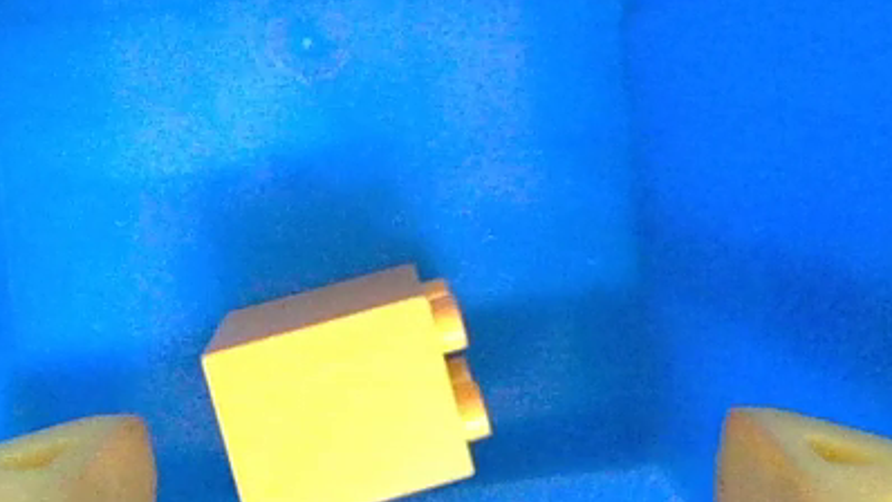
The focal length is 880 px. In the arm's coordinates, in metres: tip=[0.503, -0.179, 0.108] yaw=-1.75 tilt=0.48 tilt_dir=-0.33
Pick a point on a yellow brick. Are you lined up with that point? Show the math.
Yellow brick: at (346, 408)
Where the gripper would land: (406, 354)
Gap right in the picture: about -0.010 m
Gap up in the picture: about -0.009 m
Picture right, in the arm's axes = (cos(yaw), sin(yaw)) = (cos(-1.75), sin(-1.75)) = (-0.178, -0.984)
Picture up, in the arm's axes = (-sin(yaw), cos(yaw)) = (0.984, -0.178)
Move = gap right * picture right + gap up * picture up = -0.010 * (-0.178, -0.984) + (-0.009) * (0.984, -0.178) = (-0.007, 0.011) m
New position = tip + move = (0.503, -0.179) + (-0.007, 0.011) = (0.496, -0.168) m
Length of the move = sqrt((-0.007)^2 + 0.011^2) = 0.013 m
Lined up (within 0.02 m)? 0.013 < 0.02, so yes
